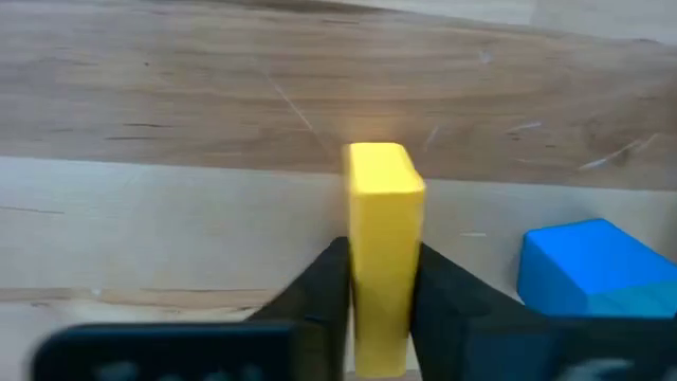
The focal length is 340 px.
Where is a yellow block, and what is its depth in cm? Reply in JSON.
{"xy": [386, 185], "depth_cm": 7.7}
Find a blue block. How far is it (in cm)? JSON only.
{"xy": [593, 274], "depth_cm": 9.6}
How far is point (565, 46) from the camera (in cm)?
9.2
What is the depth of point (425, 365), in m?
0.082
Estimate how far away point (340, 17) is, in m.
0.083
